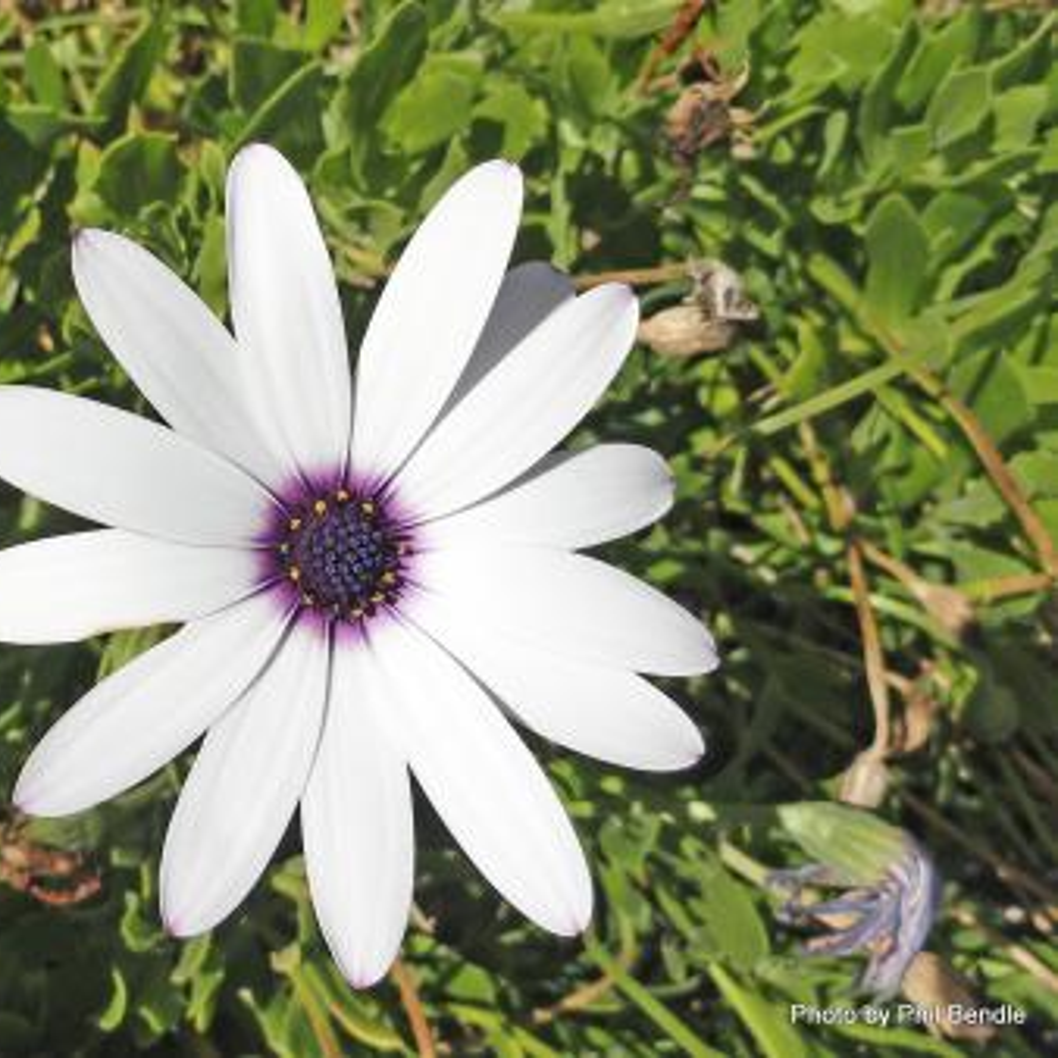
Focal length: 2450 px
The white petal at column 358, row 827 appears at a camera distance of 17.7 centimeters.
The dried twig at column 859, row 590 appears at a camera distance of 22.9 centimeters.
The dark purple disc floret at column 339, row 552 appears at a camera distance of 19.0 centimeters.
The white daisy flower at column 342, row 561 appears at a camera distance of 19.0 centimeters.
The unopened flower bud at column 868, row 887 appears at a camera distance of 19.7 centimeters.
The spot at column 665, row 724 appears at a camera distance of 17.4 centimeters.
